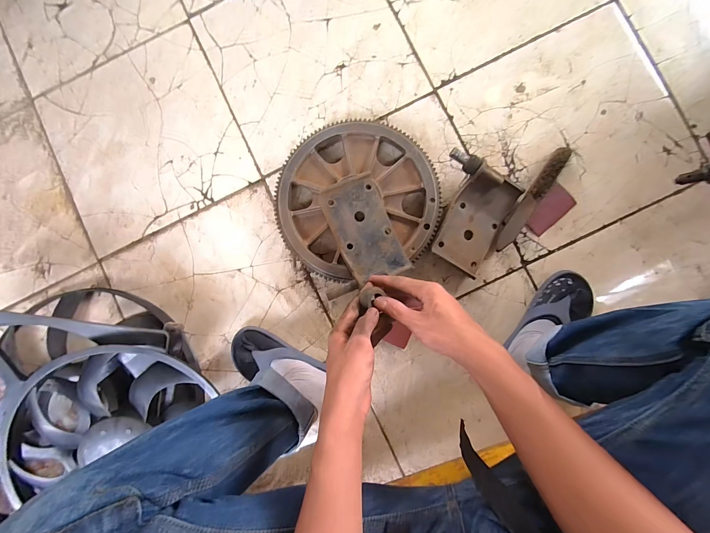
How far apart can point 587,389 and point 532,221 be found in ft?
1.094

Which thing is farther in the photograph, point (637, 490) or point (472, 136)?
point (472, 136)

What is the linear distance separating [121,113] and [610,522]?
3.225ft

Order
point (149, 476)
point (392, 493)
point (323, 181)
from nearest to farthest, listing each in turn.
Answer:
point (149, 476) < point (392, 493) < point (323, 181)

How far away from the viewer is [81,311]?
655 millimetres

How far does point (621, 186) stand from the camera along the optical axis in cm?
60.7

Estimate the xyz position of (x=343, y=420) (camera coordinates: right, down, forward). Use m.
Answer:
(-0.012, 0.151, 0.301)

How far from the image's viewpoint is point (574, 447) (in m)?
0.249

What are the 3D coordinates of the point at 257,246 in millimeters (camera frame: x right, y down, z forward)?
(-207, -42, 654)

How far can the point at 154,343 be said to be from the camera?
55.5cm

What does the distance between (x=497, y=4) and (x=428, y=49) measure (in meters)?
0.161

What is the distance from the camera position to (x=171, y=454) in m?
0.308

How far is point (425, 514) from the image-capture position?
341mm

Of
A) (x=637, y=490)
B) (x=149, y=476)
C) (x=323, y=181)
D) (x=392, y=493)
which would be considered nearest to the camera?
(x=637, y=490)

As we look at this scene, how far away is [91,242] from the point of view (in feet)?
2.210

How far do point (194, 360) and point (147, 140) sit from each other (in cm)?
48.8

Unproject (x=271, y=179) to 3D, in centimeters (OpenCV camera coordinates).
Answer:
(-17.5, -18.1, 63.9)

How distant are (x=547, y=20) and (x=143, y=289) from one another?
39.71 inches

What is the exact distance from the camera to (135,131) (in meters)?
0.667

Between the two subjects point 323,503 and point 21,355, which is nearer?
point 323,503

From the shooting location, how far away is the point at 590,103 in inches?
23.92

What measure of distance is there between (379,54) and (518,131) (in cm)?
32.9

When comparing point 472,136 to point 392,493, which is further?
point 472,136
